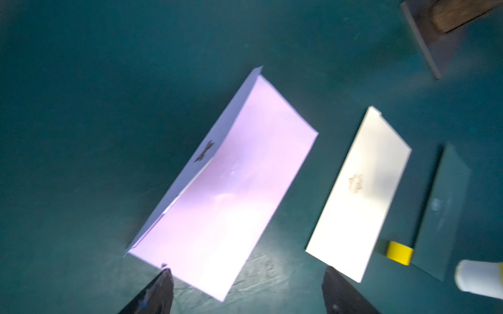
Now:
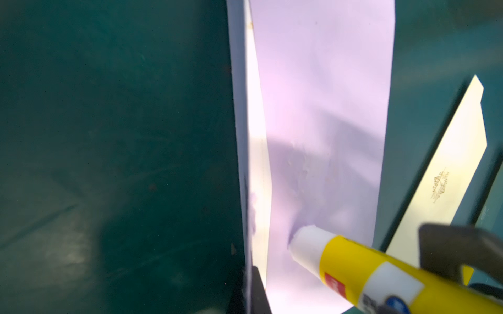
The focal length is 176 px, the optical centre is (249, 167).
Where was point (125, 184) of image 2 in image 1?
[152, 188]
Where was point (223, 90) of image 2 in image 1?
[190, 146]
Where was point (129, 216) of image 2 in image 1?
[154, 201]
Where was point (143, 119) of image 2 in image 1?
[158, 162]
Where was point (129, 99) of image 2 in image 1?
[153, 156]
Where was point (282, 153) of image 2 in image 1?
[223, 170]
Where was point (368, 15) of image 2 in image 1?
[266, 95]
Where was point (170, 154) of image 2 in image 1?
[169, 175]
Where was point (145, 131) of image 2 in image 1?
[159, 167]
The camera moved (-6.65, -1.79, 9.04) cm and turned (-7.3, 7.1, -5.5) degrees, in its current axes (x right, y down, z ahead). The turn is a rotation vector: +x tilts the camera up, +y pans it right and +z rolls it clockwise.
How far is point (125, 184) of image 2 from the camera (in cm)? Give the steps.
Same point in image 1: (152, 188)
Lens distortion: small
Corrected for the turn = (152, 188) rotated by (7.3, -7.1, 5.5) degrees = (121, 155)
Parallax in y = 155 − 184 = -29 px
Pixels from centre = 155 − 167 = -12 px
Depth = (focal length × move down − pixels from centre × move ahead) / parallax = (176 × (-1.79) − (-12) × 9.04) / (-29) = (-315.04 − (-108.48)) / (-29) = -206.56 / (-29) = 7.1 cm
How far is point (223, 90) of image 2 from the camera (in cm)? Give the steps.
Same point in image 1: (190, 146)
Lens distortion: small, but non-square pixels can throw off triangulation
Depth by eye ≈ 7.6 cm
